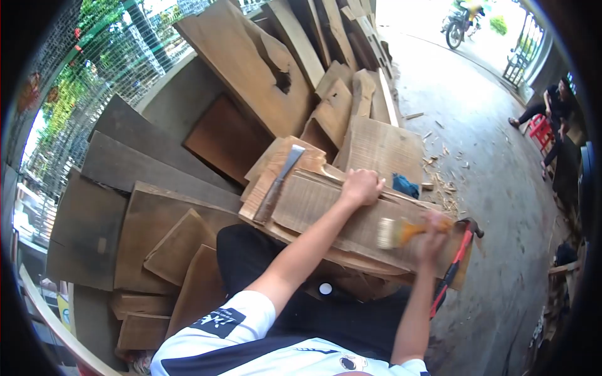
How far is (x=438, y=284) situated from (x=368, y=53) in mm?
1496

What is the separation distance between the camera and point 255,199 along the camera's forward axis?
1.715 feet

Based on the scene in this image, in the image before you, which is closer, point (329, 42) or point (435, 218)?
point (435, 218)

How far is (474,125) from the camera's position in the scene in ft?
3.605

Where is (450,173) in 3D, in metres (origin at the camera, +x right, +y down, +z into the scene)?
(1.021, -0.126, 1.010)

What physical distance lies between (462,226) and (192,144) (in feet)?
2.944

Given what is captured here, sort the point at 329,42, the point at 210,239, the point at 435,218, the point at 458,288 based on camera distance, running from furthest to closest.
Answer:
1. the point at 329,42
2. the point at 210,239
3. the point at 458,288
4. the point at 435,218

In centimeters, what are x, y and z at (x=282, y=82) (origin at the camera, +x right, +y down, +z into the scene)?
(-6.6, -43.9, 68.8)

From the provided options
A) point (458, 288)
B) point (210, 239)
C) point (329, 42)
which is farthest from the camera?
point (329, 42)

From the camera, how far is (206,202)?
24.75 inches

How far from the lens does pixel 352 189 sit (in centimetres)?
44.5

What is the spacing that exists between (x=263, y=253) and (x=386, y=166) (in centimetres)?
56.6

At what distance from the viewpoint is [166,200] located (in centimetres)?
45.7

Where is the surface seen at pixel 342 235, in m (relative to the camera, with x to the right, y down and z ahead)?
(0.104, 0.104, 0.447)

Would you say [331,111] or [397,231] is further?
[331,111]

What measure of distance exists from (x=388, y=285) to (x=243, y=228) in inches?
21.15

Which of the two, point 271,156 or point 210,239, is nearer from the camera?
point 271,156

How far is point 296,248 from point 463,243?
49.7 cm

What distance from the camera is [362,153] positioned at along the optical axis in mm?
760

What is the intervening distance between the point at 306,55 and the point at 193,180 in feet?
2.375

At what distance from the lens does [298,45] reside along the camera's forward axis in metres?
0.674

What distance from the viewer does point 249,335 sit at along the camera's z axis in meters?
0.216

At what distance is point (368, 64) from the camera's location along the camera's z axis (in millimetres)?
1208
